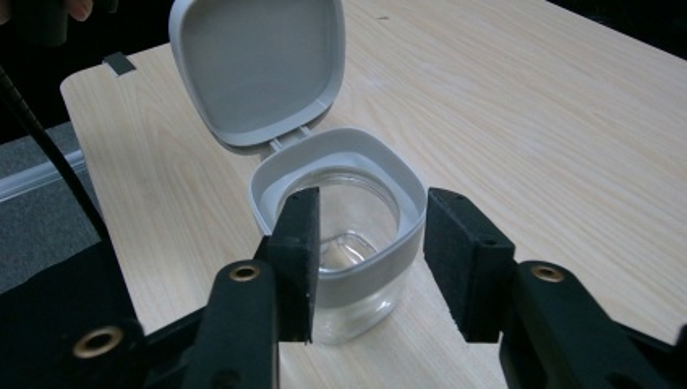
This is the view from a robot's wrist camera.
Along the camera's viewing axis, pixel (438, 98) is 360 millimeters out.
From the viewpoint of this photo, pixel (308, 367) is 211 millimeters away.
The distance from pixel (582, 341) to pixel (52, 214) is 1315 millimeters.
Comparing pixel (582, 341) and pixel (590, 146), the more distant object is pixel (590, 146).
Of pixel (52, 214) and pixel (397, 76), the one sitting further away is pixel (52, 214).
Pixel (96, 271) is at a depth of 294 millimeters.
